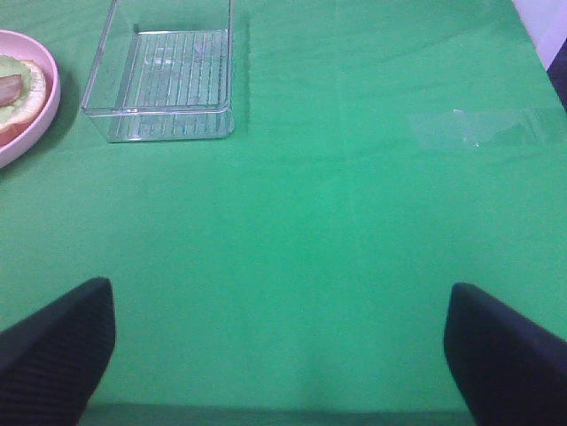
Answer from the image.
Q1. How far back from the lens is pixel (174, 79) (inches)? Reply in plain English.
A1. The distance between the lens and pixel (174, 79) is 19.1 inches.

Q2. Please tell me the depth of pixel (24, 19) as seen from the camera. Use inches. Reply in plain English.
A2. The distance from the camera to pixel (24, 19) is 21.5 inches.

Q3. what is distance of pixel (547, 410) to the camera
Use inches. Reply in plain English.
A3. Looking through the camera, pixel (547, 410) is about 3.2 inches away.

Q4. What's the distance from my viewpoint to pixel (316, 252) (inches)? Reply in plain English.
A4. The estimated depth of pixel (316, 252) from the camera is 14.3 inches.

